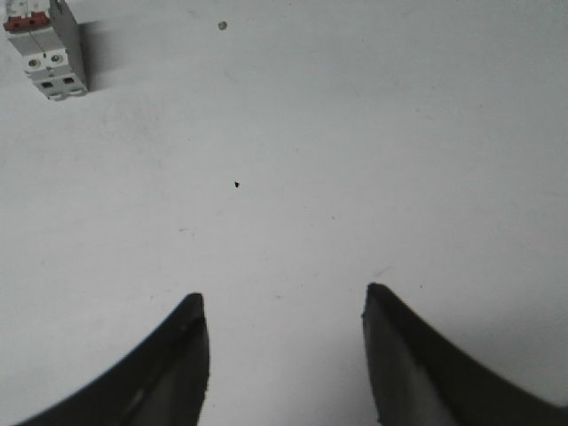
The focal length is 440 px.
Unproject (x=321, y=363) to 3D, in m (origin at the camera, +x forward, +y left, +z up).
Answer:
(0.318, -0.029, -0.116)

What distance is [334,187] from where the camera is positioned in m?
0.366

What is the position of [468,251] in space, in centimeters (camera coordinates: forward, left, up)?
(34.8, -14.8, -3.9)

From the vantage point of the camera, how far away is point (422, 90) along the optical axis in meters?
0.402

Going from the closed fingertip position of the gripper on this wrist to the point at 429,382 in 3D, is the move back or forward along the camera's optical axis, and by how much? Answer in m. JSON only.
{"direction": "back", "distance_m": 0.044}

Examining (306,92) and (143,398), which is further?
(306,92)

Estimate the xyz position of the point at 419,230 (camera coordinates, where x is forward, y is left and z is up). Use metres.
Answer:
(0.354, -0.112, -0.022)

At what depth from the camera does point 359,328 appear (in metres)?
0.326

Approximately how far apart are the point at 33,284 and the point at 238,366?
0.168m

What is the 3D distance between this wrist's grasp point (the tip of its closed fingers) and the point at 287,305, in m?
0.220

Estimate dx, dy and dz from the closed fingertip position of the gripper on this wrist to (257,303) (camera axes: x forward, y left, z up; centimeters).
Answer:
(21.5, 2.1, -4.4)

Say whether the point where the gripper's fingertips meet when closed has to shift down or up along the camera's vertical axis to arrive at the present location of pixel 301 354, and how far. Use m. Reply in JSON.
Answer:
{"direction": "down", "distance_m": 0.079}

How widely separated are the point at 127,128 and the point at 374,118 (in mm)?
217

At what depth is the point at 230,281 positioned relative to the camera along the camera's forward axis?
13.27 inches

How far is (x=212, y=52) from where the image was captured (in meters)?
0.412

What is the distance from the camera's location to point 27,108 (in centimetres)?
38.7

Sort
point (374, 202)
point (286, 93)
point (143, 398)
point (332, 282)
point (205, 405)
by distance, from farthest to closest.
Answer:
point (286, 93)
point (374, 202)
point (332, 282)
point (205, 405)
point (143, 398)

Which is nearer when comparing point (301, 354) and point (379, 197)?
point (301, 354)

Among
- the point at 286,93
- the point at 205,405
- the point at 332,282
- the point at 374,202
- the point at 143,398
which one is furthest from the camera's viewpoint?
the point at 286,93

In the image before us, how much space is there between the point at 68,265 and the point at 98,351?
0.070 m

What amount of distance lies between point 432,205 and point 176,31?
11.22 inches

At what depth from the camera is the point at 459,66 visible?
0.412 m

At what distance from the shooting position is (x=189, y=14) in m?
0.427

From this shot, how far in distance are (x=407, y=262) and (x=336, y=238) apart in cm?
5.8

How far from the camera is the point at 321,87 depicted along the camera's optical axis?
401mm

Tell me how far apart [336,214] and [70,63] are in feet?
0.820

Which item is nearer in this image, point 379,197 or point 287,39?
point 379,197
